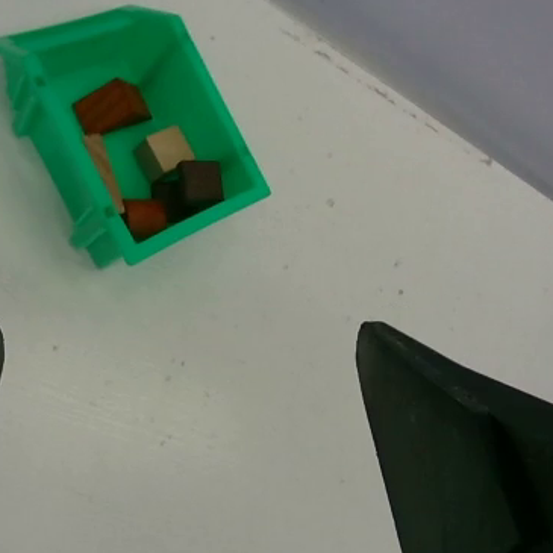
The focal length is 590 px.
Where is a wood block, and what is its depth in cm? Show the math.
Location: (164, 150)
Edge pixels: (141, 163), (187, 140)
Apparent size = sqrt((187 - 141)**2 + (163 - 140)**2) = 51 px
Physical size ~ 4.0 cm
Depth = focal length * physical size / apparent size = 590 * 4.0 / 51 = 46.3 cm
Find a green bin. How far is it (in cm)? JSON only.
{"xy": [84, 35], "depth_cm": 41.5}
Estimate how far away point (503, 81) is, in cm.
62.6
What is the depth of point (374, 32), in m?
0.612
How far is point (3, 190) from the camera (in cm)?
40.9
